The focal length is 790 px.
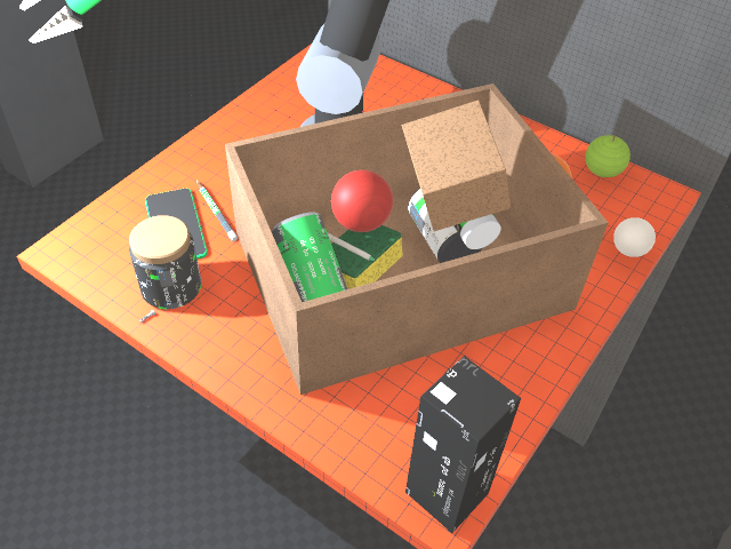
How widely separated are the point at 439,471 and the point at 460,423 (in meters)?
0.105

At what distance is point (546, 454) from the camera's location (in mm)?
1879

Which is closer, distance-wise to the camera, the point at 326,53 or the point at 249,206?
the point at 249,206

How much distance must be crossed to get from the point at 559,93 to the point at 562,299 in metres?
0.429

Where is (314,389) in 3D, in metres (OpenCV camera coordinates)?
(-0.064, 0.145, 0.991)

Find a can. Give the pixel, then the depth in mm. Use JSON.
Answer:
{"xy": [308, 256], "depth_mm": 952}

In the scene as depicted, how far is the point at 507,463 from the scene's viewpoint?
93.7 cm

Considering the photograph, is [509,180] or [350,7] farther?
[509,180]

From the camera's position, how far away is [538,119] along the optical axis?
138.0cm

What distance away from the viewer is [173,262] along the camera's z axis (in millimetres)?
1005

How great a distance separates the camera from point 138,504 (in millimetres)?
1758

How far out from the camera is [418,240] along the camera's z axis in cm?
116.6

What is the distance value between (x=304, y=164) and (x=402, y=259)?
19.6cm

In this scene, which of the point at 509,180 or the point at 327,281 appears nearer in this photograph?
the point at 327,281

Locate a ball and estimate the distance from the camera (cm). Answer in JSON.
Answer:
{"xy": [634, 237], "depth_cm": 112.2}

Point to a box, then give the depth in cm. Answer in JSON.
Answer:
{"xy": [459, 442], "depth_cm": 74.7}

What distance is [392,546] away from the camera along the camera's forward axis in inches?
67.70

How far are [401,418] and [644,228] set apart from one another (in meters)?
0.452

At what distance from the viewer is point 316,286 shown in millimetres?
948

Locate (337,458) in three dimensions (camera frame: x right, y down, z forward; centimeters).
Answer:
(-3.3, 21.8, 93.4)
